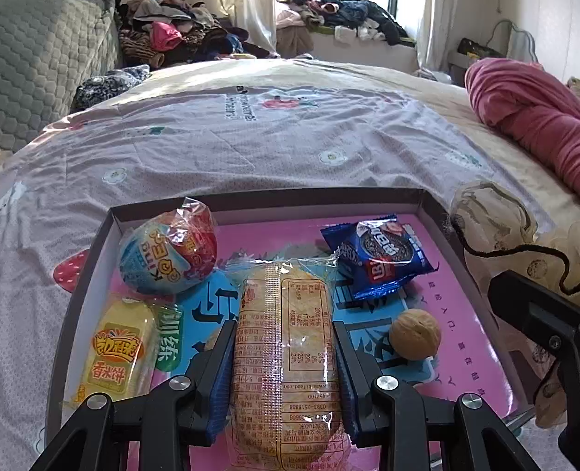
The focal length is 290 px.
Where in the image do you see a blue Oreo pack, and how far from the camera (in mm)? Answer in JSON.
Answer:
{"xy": [377, 252], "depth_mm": 200}

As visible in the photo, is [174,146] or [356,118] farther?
[356,118]

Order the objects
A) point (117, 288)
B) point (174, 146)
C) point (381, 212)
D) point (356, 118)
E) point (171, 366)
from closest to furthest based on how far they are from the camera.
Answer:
point (171, 366) < point (117, 288) < point (381, 212) < point (174, 146) < point (356, 118)

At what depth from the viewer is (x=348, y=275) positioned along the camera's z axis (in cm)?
21.3

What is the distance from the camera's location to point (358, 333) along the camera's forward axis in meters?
0.179

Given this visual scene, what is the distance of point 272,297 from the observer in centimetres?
11.0

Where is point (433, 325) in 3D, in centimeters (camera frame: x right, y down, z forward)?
(8.8, 5.4, 15.3)

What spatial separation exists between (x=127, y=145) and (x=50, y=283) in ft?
0.850

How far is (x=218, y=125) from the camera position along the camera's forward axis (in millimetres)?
414

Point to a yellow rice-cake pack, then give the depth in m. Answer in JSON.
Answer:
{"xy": [118, 354], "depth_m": 0.130}

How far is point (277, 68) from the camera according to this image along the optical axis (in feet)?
3.204

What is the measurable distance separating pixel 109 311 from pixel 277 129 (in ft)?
1.094

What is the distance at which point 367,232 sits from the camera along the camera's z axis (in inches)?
8.45

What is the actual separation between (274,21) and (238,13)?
0.299 m

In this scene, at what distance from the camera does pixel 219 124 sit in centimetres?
42.0

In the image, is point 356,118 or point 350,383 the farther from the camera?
point 356,118

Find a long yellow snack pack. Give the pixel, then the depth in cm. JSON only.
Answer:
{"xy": [284, 368], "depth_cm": 9.1}

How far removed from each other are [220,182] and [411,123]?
40.0cm

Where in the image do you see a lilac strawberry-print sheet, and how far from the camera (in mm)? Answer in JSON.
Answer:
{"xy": [244, 136], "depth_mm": 377}

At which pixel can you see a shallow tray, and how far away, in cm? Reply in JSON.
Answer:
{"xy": [91, 261], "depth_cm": 18.1}

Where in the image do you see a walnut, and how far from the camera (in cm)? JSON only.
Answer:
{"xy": [414, 334], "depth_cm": 15.2}

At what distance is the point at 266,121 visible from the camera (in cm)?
42.8

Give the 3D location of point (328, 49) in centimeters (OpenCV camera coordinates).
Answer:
(34.9, -167.4, 216.0)
